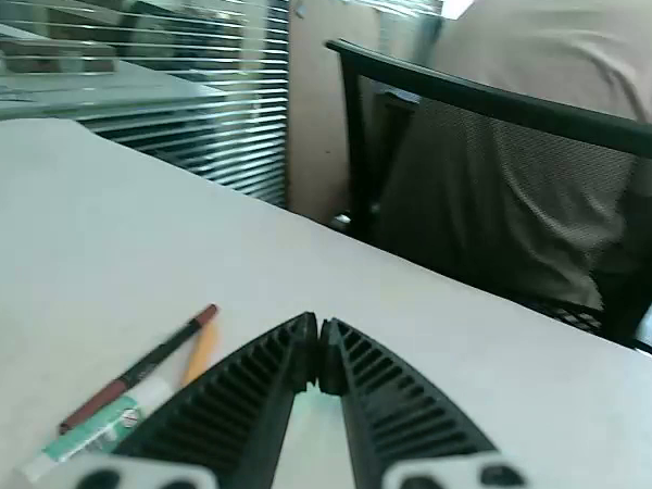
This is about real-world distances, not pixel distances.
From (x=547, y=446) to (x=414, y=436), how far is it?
10.91 inches

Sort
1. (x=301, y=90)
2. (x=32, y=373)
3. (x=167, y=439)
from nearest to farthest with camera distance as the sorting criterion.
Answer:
(x=167, y=439) → (x=32, y=373) → (x=301, y=90)

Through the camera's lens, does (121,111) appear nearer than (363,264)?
No

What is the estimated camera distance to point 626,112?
65.5 cm

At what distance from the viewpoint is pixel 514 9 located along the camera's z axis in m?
0.795

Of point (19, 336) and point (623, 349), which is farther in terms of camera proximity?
point (623, 349)

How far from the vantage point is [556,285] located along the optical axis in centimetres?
70.3

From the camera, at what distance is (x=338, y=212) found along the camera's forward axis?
1550mm

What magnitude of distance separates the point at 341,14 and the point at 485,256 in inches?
36.06

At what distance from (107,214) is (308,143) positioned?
892 mm

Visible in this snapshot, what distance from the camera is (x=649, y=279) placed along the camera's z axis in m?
0.562

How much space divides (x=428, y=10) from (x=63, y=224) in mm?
1987

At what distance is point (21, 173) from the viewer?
0.533m

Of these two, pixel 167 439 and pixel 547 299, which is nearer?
pixel 167 439

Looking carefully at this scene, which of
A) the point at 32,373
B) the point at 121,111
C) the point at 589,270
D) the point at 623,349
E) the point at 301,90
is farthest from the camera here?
the point at 301,90

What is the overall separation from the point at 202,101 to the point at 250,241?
0.715m

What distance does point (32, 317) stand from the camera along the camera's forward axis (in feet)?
1.100

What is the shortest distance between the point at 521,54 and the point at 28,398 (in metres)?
0.755

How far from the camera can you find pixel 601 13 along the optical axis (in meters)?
0.718

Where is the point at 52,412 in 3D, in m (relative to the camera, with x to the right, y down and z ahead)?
(-0.149, 0.091, 0.271)

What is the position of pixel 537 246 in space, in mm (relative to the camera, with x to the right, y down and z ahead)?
(294, 2, 676)

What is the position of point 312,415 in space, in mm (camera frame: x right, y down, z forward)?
(-8, 106, 302)

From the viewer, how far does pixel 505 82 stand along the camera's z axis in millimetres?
740
